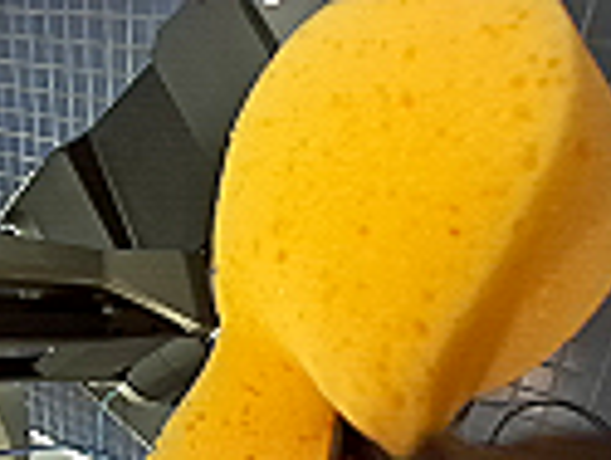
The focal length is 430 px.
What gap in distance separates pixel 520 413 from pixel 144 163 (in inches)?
27.71

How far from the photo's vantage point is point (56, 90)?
2.908 feet

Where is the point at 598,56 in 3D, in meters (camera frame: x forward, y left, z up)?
(0.559, -0.383, 0.227)

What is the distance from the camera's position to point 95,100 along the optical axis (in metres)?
0.858

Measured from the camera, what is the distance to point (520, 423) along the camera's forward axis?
705mm

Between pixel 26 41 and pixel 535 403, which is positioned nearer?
pixel 535 403

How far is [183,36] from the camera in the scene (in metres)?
0.457

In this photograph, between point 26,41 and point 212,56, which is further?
point 26,41

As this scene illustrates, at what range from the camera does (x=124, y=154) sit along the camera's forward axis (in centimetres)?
57.3

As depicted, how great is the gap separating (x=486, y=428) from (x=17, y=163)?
1135 mm

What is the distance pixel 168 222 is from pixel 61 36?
0.574 meters

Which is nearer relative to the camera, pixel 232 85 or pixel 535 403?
pixel 232 85

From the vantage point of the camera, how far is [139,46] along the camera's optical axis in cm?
78.6

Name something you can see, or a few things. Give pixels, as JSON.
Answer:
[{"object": "sponge", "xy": [417, 207]}]

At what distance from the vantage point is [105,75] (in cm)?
83.3

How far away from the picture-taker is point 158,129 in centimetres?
54.0

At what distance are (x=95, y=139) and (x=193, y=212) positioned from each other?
0.674 ft

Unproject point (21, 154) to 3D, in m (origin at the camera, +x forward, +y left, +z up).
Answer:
(0.974, 0.653, 0.175)
